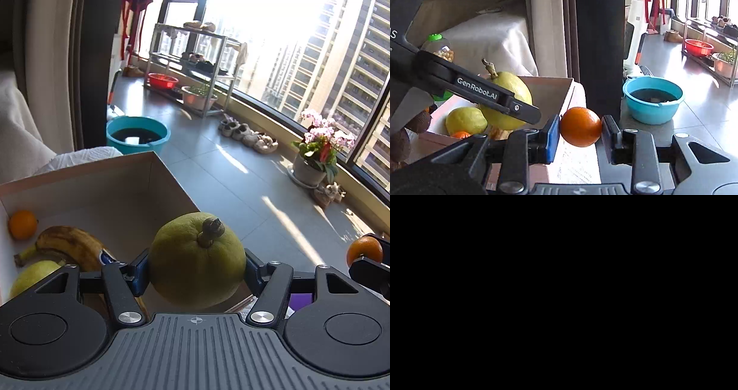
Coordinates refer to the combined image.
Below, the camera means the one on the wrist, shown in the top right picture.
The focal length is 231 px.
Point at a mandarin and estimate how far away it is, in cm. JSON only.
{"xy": [580, 126], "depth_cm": 12.5}
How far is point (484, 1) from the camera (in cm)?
106.7
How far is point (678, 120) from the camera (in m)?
1.25
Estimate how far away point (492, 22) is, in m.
0.61
